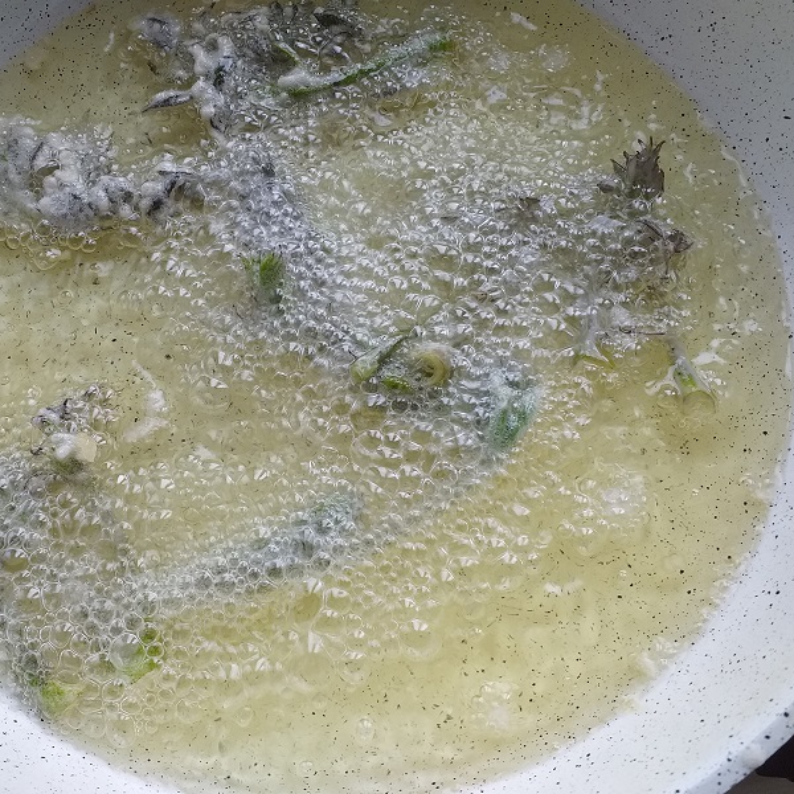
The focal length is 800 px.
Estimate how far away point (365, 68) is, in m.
0.255
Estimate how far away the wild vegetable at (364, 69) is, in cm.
26.0
